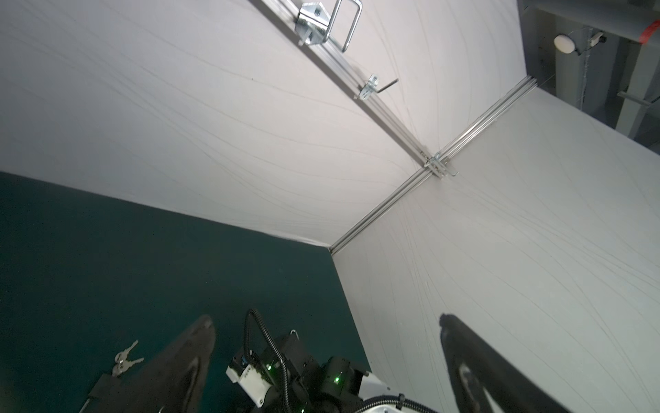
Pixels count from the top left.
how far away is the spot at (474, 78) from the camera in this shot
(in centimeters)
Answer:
67.2 cm.
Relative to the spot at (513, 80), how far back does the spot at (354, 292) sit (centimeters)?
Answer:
26.9 cm.
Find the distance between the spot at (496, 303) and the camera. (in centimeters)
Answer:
66.4 cm.
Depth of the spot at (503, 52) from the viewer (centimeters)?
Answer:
63.9 cm.
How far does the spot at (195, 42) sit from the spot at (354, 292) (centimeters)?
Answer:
93.4 cm.
